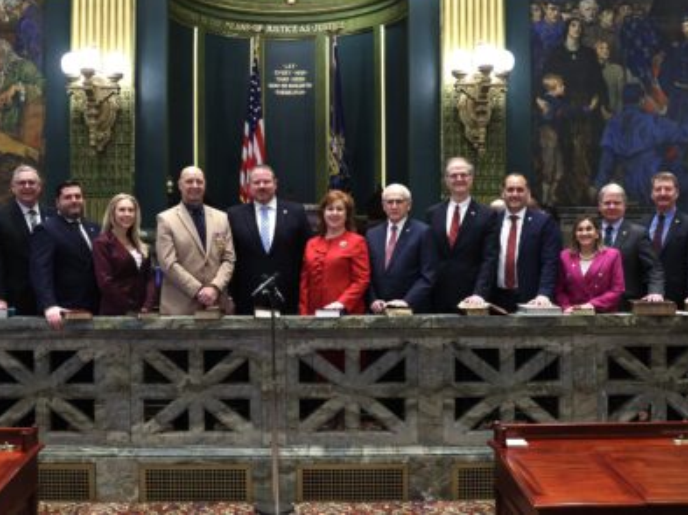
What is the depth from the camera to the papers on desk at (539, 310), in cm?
526.2
